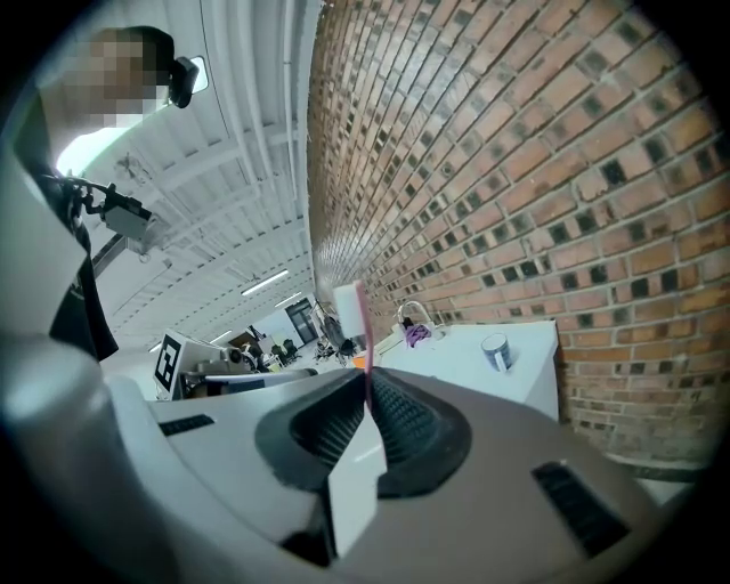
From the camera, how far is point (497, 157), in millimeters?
Point (497, 157) sits about 296mm away.
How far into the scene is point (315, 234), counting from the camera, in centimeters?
Point (315, 234) sits about 234.1cm away.
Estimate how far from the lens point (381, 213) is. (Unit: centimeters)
Estimated at 83.0cm.
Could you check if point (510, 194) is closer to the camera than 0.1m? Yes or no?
No
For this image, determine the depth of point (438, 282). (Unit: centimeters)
About 72.2cm.
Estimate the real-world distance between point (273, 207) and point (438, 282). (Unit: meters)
Approximately 2.572m.
